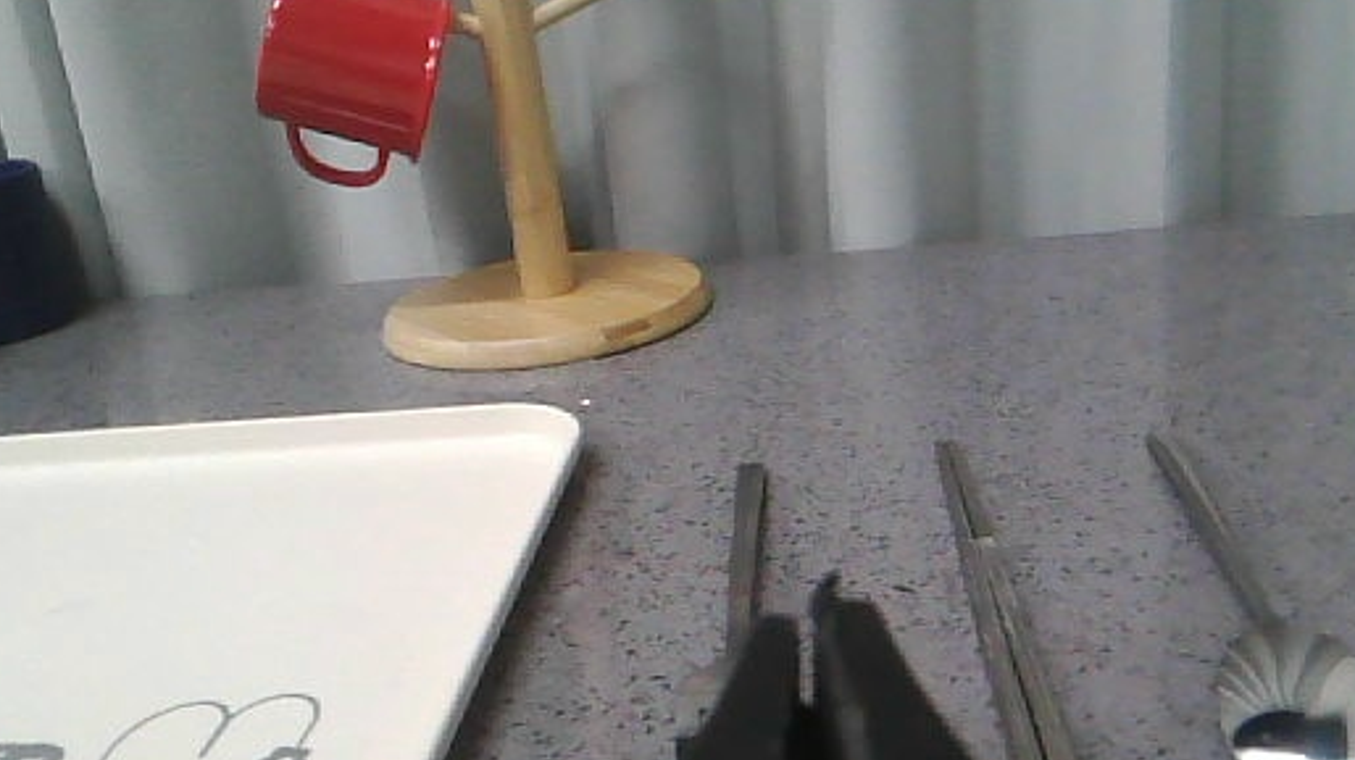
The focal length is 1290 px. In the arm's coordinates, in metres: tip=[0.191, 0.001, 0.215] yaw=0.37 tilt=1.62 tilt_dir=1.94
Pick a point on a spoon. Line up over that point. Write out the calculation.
Spoon: at (1264, 642)
Where the gripper would land: below the picture
Gap right in the picture ≈ 0.095 m
Gap up in the picture ≈ 0.174 m
Picture right, in the arm's axes = (cos(yaw), sin(yaw)) = (cos(0.37), sin(0.37)) = (0.932, 0.362)
Picture up, in the arm's axes = (-sin(yaw), cos(yaw)) = (-0.362, 0.932)
Move = gap right * picture right + gap up * picture up = 0.095 * (0.932, 0.362) + 0.174 * (-0.362, 0.932) = (0.026, 0.197) m
Target = tip + move = (0.191, 0.001) + (0.026, 0.197) = (0.217, 0.198) m
Length of the move = sqrt(0.026^2 + 0.197^2) = 0.199 m
Lined up before the move (within 0.02 m)? 0.199 >= 0.02, so no
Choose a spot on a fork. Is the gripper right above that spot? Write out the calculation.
Fork: at (745, 543)
Where the gripper would land: below the picture
Gap right in the picture ≈ -0.031 m
Gap up in the picture ≈ 0.241 m
Picture right, in the arm's axes = (cos(yaw), sin(yaw)) = (cos(0.37), sin(0.37)) = (0.932, 0.362)
Picture up, in the arm's axes = (-sin(yaw), cos(yaw)) = (-0.362, 0.932)
Move = gap right * picture right + gap up * picture up = -0.031 * (0.932, 0.362) + 0.241 * (-0.362, 0.932) = (-0.116, 0.213) m
Target = tip + move = (0.191, 0.001) + (-0.116, 0.213) = (0.075, 0.214) m
Length of the move = sqrt((-0.116)^2 + 0.213^2) = 0.243 m
Lined up (within 0.02 m)? 0.243 >= 0.02, so no
